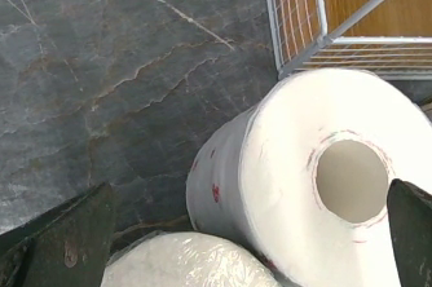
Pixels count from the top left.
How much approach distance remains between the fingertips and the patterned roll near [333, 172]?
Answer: 2.1 in
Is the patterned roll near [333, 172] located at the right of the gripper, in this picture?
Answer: Yep
